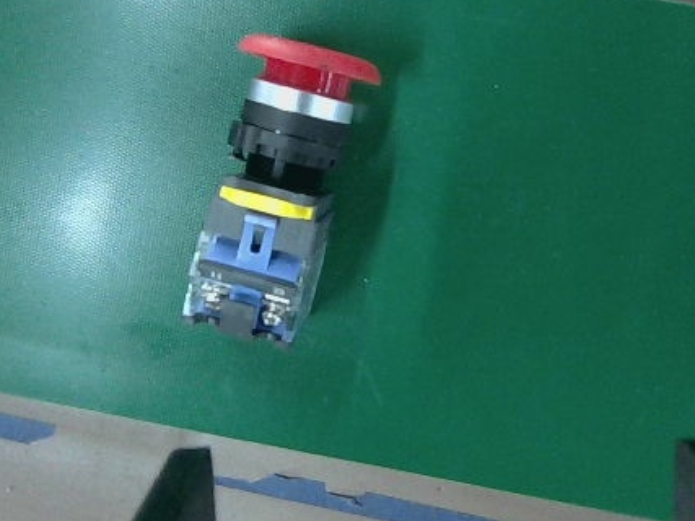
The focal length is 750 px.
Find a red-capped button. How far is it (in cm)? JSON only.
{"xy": [298, 64], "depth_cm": 19.7}
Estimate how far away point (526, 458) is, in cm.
21.9
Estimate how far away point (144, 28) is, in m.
0.223
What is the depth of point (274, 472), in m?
0.297
